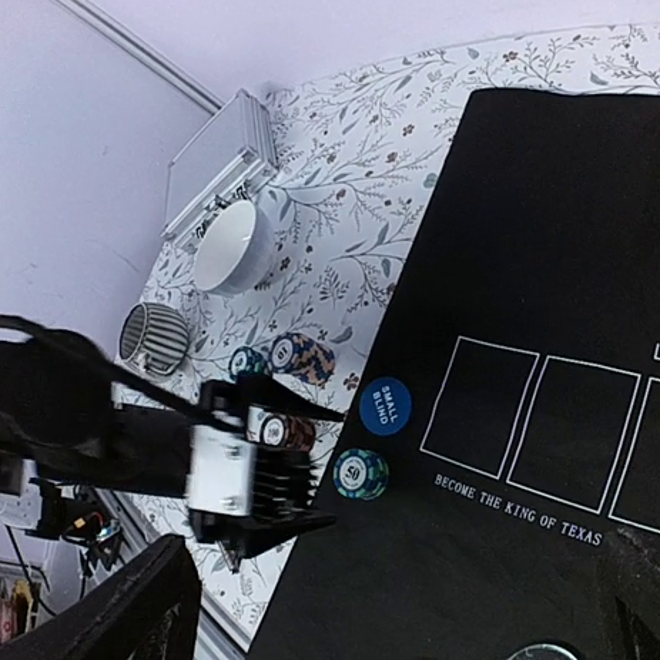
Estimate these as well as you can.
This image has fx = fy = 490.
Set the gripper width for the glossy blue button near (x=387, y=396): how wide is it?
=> Around 1.7 inches, I'd say.
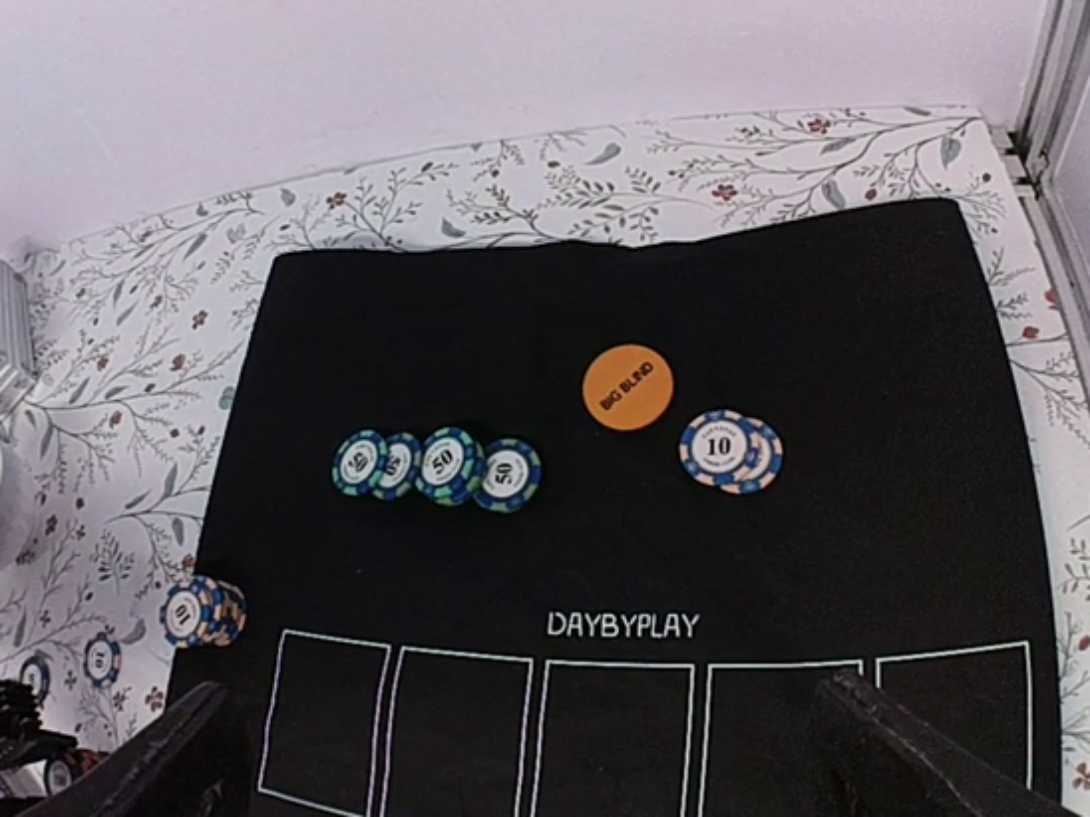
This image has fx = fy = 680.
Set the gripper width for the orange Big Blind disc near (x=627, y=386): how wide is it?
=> Around 1.8 inches, I'd say.
